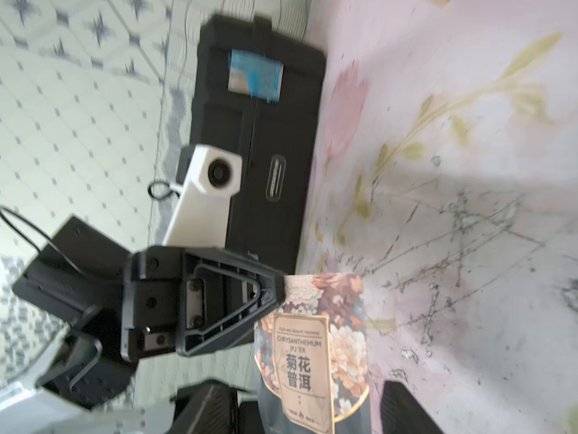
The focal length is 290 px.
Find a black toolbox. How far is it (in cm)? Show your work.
Pixel: (269, 132)
Edge pixels: (191, 133), (313, 150)
Size in the image = √((313 − 191)² + (150 − 133)²) = 123 px
True size ≈ 17.5 cm
Depth = focal length × true size ÷ size in the image = 290 × 17.5 ÷ 123 = 41.3 cm
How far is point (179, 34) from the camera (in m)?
0.549
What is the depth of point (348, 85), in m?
0.356
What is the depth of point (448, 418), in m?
0.172
